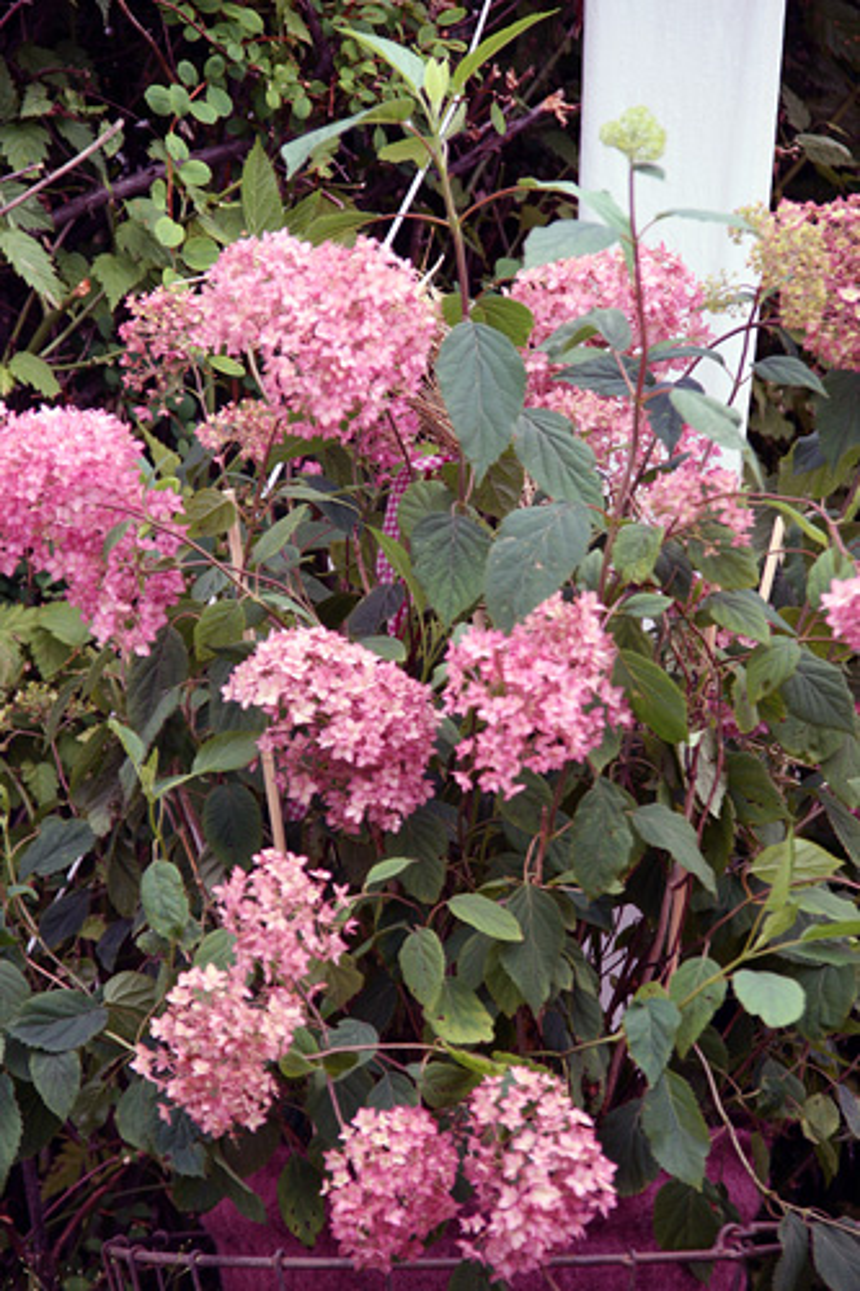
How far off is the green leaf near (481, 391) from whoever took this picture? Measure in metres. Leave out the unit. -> 1.32
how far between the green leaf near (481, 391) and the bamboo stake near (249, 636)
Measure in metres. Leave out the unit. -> 0.30
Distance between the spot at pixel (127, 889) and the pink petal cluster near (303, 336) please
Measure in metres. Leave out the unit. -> 0.51
